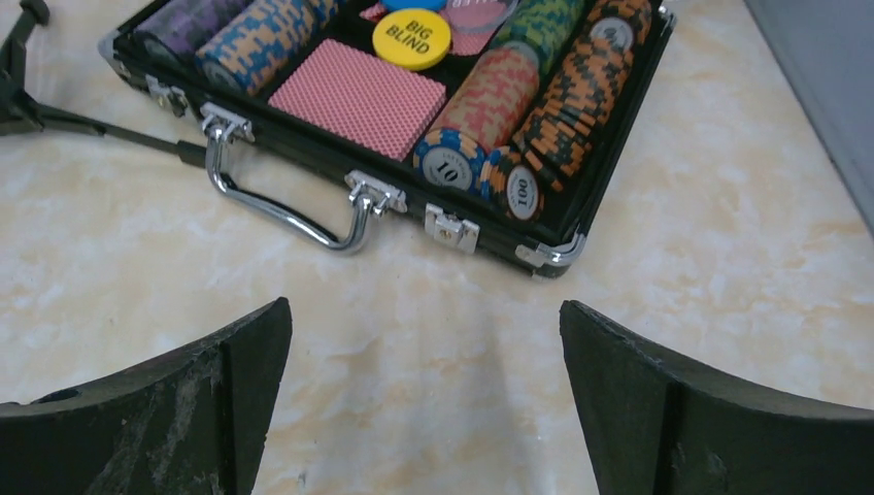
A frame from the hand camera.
**Does the black stand at (28,116) lie on the left-hand or right-hand side of the gripper?**
left

**In the direction the gripper is pointing, how far off is the black stand at (28,116)? Use cm. No need to be exact. Number only.**
14

